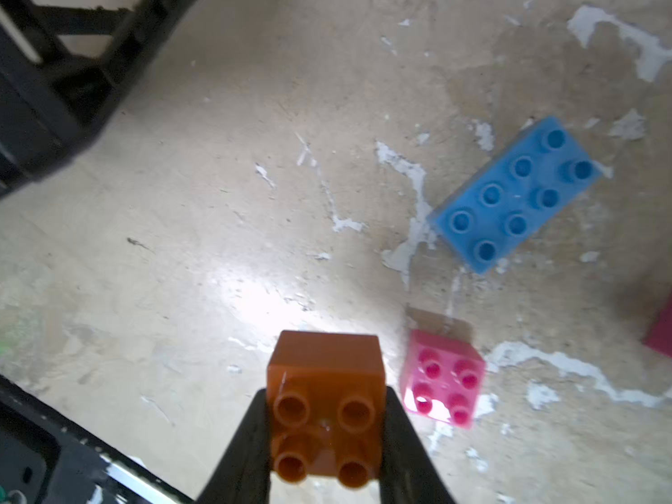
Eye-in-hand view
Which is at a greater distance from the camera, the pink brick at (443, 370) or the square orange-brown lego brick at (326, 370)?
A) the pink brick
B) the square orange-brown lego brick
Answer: A)
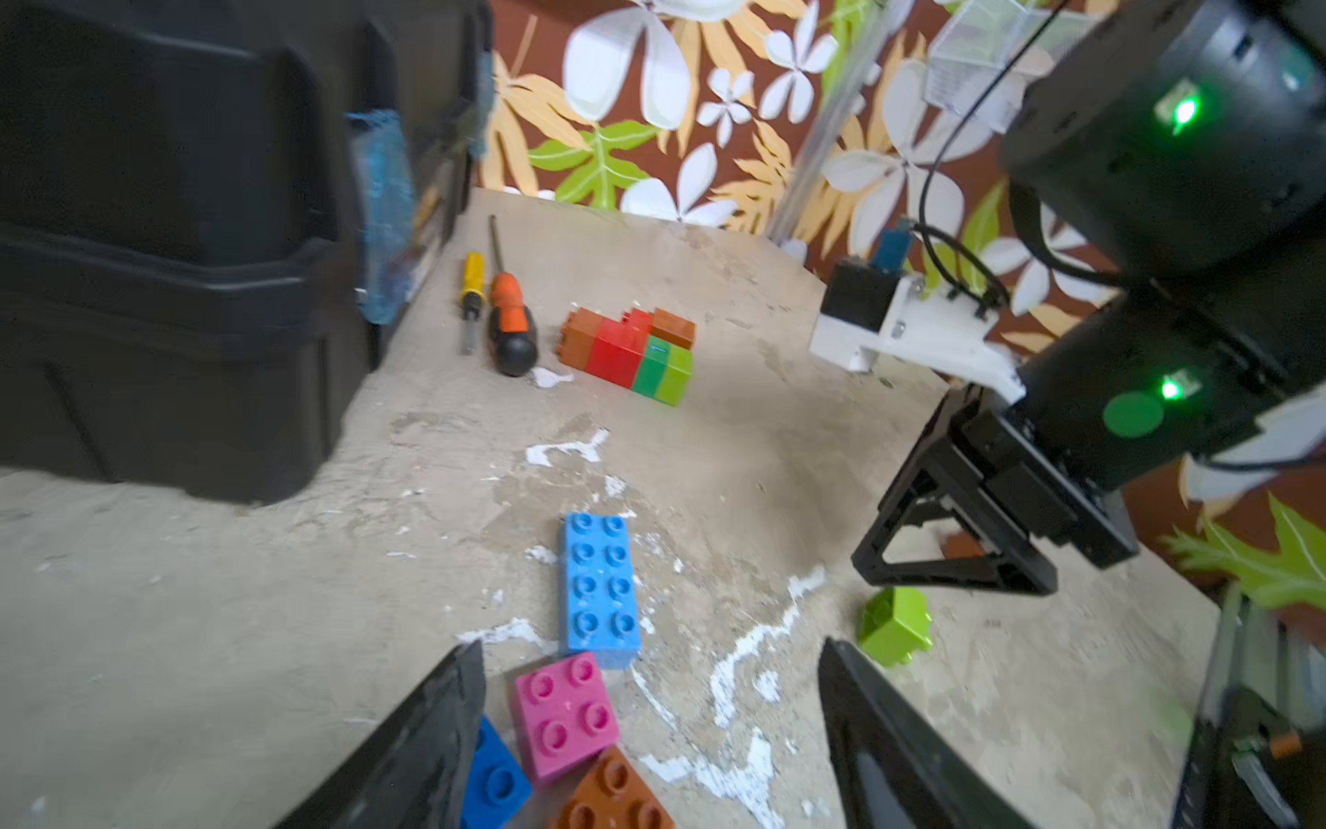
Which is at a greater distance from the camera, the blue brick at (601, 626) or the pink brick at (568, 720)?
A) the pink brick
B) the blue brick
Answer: B)
